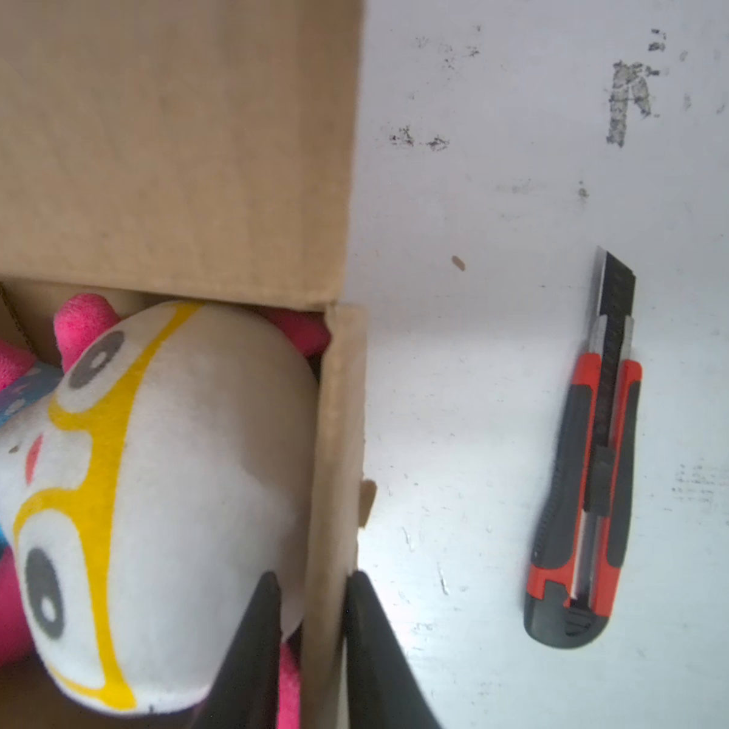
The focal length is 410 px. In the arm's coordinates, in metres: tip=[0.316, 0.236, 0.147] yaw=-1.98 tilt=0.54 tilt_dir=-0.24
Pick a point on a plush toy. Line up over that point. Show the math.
Plush toy: at (126, 502)
Going straight down, the gripper lands at: (307, 592)
Gap right in the picture ~ -0.039 m
Gap up in the picture ~ 0.020 m
Picture right, in the arm's axes = (cos(yaw), sin(yaw)) = (cos(-1.98), sin(-1.98)) = (-0.398, -0.917)
Picture up, in the arm's axes = (-sin(yaw), cos(yaw)) = (0.917, -0.398)
Move = gap right * picture right + gap up * picture up = -0.039 * (-0.398, -0.917) + 0.020 * (0.917, -0.398) = (0.034, 0.028) m
Target = tip + move = (0.316, 0.236) + (0.034, 0.028) = (0.350, 0.264) m
Length of the move = sqrt(0.034**2 + 0.028**2) = 0.044 m
Lined up before the move (within 0.02 m)? 0.044 >= 0.02, so no
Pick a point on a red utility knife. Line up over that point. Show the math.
Red utility knife: at (579, 548)
Going straight down, the gripper lands at: (307, 592)
Gap right in the picture ~ 0.125 m
Gap up in the picture ~ -0.032 m (measured in the arm's xy plane; from this camera angle, the point appears above the landing spot)
Picture right, in the arm's axes = (cos(yaw), sin(yaw)) = (cos(-1.98), sin(-1.98)) = (-0.398, -0.917)
Picture up, in the arm's axes = (-sin(yaw), cos(yaw)) = (0.917, -0.398)
Move = gap right * picture right + gap up * picture up = 0.125 * (-0.398, -0.917) + (-0.032) * (0.917, -0.398) = (-0.079, -0.102) m
Target = tip + move = (0.316, 0.236) + (-0.079, -0.102) = (0.237, 0.134) m
Length of the move = sqrt((-0.079)**2 + (-0.102)**2) = 0.129 m
Lined up before the move (within 0.02 m)? 0.129 >= 0.02, so no
